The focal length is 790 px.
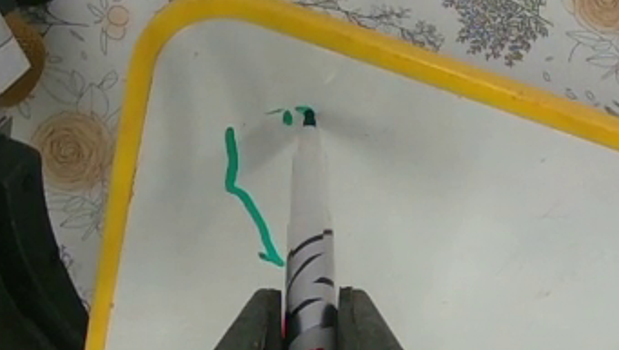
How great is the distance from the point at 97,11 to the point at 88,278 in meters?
0.133

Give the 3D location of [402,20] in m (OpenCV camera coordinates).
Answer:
(0.048, -0.079, 0.409)

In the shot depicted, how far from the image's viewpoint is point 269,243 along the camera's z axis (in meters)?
0.222

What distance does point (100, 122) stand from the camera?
38.9 cm

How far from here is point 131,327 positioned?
0.246m

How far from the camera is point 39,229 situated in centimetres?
25.6

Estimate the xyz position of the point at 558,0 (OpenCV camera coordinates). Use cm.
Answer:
(13.1, -9.2, 41.8)

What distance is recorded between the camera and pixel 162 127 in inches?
7.83

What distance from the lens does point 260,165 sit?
0.206 metres

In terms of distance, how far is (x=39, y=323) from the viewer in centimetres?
25.7

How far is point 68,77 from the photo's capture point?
391 mm

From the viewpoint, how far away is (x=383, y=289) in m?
0.234

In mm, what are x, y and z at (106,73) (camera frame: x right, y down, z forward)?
(-101, -50, 392)
